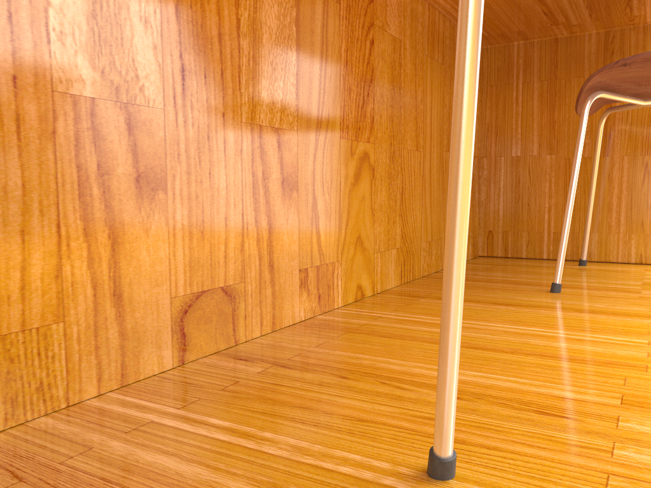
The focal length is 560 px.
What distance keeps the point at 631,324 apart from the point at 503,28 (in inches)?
33.2

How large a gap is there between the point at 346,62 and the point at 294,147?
0.20 metres

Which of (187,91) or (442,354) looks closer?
(442,354)

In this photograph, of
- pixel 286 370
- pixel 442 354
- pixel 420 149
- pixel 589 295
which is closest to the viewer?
pixel 442 354

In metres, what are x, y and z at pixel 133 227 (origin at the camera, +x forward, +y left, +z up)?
(0.52, 0.18, 0.01)

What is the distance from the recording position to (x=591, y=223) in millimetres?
1388

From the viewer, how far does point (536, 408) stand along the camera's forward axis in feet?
1.49

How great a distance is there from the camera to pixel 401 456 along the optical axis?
0.38 m

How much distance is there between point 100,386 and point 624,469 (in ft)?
1.35

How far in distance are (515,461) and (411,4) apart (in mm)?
919

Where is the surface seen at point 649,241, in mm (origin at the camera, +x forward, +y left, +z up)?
(1328, -763, 5)

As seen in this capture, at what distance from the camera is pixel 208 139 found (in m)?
0.60

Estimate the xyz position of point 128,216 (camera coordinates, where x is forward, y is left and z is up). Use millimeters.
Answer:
(514, 179, 25)

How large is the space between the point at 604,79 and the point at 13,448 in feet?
3.29

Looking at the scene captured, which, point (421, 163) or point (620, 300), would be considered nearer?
point (620, 300)

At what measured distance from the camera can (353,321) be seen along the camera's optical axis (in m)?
0.77

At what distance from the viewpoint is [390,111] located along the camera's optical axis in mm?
999

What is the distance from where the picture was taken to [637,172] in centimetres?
133

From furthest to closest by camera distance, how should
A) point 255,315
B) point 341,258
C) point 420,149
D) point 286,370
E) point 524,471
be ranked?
point 420,149 > point 341,258 > point 255,315 > point 286,370 > point 524,471

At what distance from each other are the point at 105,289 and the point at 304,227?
12.9 inches

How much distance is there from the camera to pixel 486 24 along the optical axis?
1291 mm

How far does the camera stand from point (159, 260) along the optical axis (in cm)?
55

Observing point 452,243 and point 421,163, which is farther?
point 421,163
